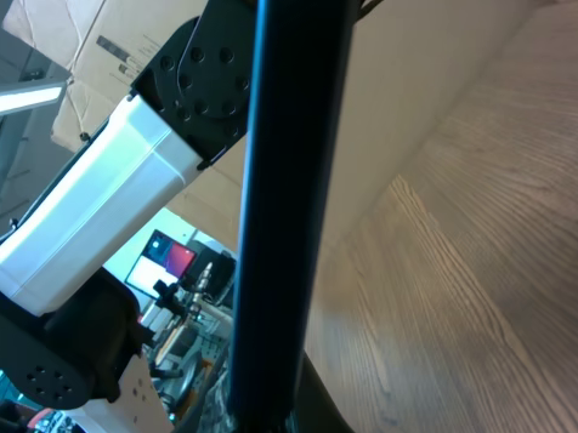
Pixel 106,300 is at a depth of 32.2 centimeters.
Relative to the camera, pixel 168,121 sits at a depth of 20.8 centimeters.
The Euclidean distance from pixel 555,409 to pixel 106,300 measures 36.1 centimeters.
In this image, the depth of pixel 482,201 is roughly 52.8 centimeters.
The camera sees pixel 555,409 at a depth of 30.0 centimeters.
Seen from the camera, pixel 228,29 lies at a depth of 18.1 centimeters.
